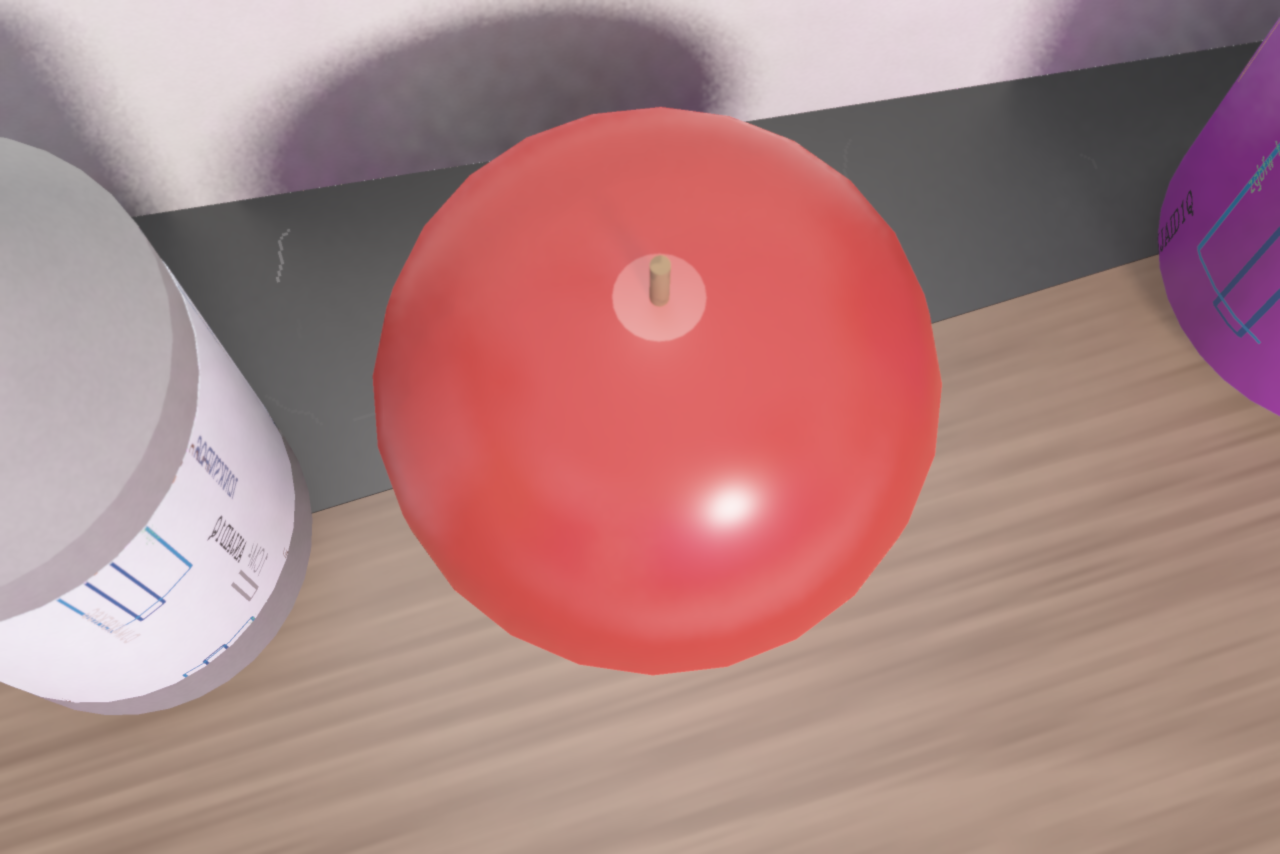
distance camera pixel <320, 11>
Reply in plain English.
Seen from the camera, pixel <320, 11> lies at a depth of 240 millimeters.

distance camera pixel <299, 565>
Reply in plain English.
Seen from the camera, pixel <299, 565> lies at a depth of 266 millimeters.

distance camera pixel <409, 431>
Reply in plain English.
Seen from the camera, pixel <409, 431> lies at a depth of 220 millimeters.

